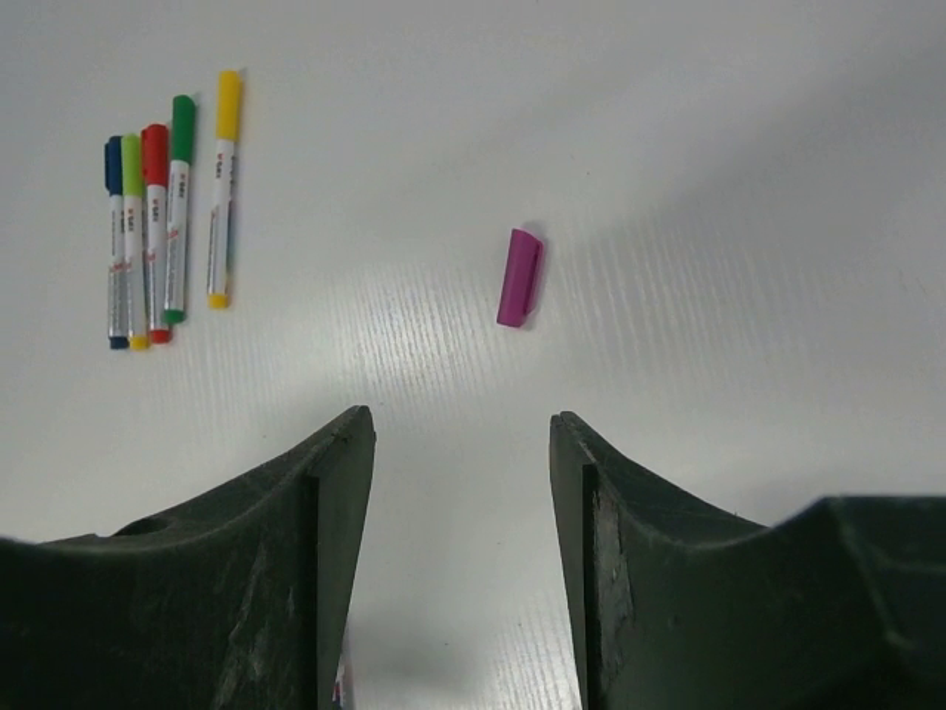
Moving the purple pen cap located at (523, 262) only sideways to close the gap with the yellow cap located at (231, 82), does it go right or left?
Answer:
Left.
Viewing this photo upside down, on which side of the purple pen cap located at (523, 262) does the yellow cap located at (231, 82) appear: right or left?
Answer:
Right.
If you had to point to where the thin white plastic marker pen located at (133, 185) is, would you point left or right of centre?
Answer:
Left.
